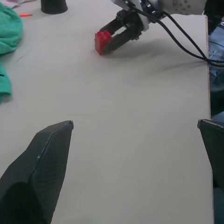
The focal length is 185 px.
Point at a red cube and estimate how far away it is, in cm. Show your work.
Pixel: (102, 41)
Edges: (96, 50), (106, 30)
Size in pixels = √((106 − 96)² + (50 − 30)²) = 22 px
Actual size ≈ 4.7 cm
Depth = focal length × actual size / size in pixels = 185 × 4.7 / 22 = 39.5 cm
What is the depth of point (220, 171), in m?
0.080
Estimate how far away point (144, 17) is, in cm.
34.8
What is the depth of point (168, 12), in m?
0.366
